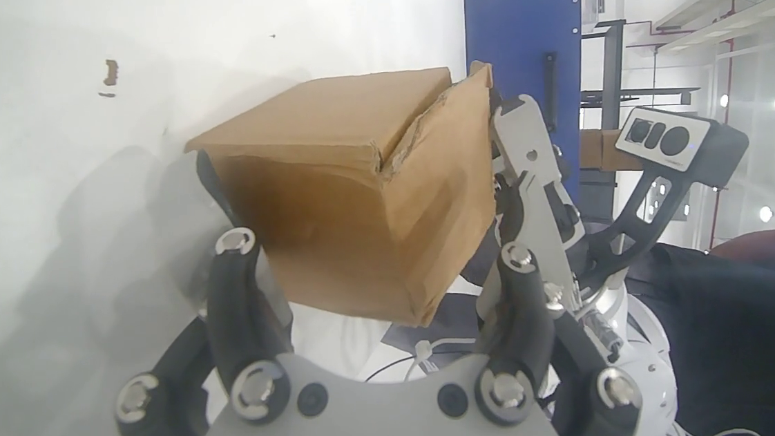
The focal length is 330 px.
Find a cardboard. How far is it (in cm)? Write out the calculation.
Pixel: (601, 155)
Opposite edges: (610, 130), (610, 170)
Span in pixels = 170 - 130 = 40 px
True span ≈ 8.7 cm
Distance from the camera = focal length * true span / span in pixels = 330 * 8.7 / 40 = 71.8 cm
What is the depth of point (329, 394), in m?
0.060
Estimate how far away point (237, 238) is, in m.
0.096
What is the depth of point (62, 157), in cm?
8.9
